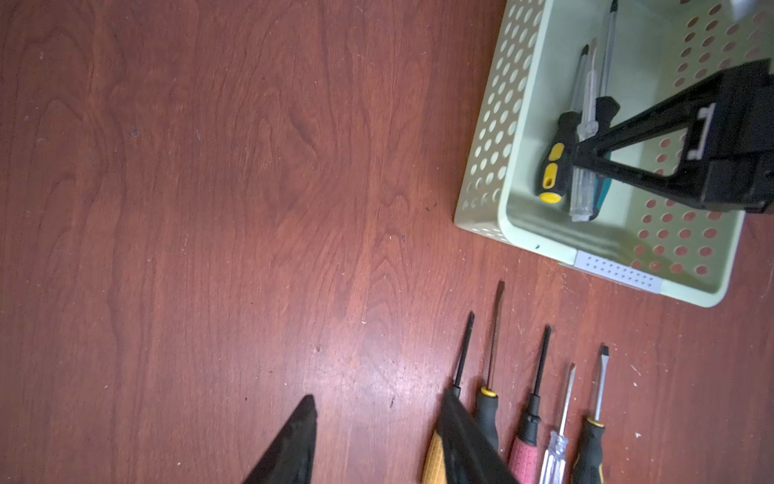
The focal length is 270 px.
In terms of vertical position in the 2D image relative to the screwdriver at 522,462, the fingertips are further up.
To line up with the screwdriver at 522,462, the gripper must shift right.
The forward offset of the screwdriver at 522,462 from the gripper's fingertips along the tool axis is 83 mm.
